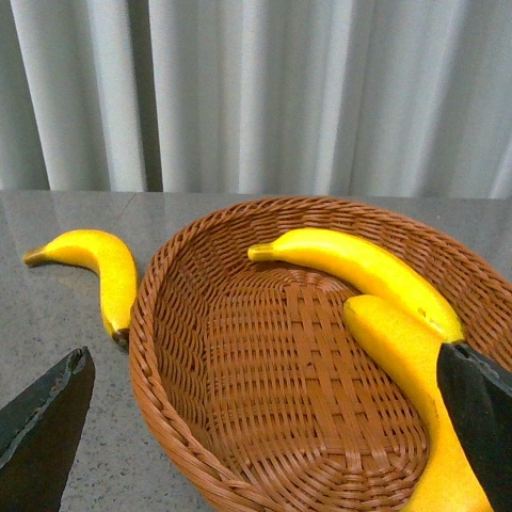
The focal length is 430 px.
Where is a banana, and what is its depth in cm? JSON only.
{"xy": [363, 264], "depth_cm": 35.9}
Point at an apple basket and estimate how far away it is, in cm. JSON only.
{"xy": [261, 397], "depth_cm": 27.8}
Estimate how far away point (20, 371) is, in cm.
31.8
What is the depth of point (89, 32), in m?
0.576
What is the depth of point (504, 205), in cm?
58.5
